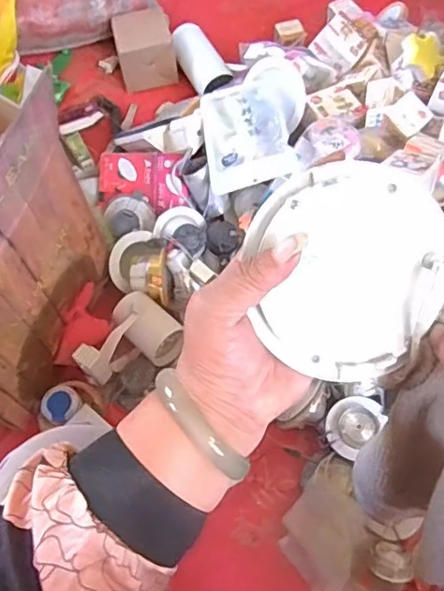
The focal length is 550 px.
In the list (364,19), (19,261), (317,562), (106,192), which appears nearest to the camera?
(19,261)

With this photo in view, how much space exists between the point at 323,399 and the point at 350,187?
576mm

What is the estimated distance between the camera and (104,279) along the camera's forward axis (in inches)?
35.55

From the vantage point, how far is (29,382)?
79.3 centimetres

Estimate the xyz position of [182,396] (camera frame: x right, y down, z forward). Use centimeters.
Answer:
(-2.2, 5.6, 30.2)

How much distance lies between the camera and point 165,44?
1103mm

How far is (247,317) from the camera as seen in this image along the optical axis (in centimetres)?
28.7

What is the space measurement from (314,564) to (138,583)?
0.51 metres

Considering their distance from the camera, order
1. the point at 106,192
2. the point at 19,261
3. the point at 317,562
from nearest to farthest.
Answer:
the point at 19,261 < the point at 317,562 < the point at 106,192

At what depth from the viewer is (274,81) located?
37.20 inches

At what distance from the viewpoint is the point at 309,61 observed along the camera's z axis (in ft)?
3.35

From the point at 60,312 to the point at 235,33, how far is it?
2.689 ft

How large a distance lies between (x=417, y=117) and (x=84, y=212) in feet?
1.74

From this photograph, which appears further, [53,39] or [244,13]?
[244,13]

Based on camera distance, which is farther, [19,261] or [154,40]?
[154,40]

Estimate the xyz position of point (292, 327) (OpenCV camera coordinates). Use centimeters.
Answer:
(3.7, 1.7, 28.8)

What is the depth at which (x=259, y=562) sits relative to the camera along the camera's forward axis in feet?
2.46

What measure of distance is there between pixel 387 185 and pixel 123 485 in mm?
206

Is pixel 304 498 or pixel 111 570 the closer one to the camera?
pixel 111 570

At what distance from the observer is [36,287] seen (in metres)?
0.68

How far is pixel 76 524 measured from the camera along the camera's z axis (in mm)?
269

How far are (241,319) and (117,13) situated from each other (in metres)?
1.07

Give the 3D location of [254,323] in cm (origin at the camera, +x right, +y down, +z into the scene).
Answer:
(1.7, 1.5, 28.7)
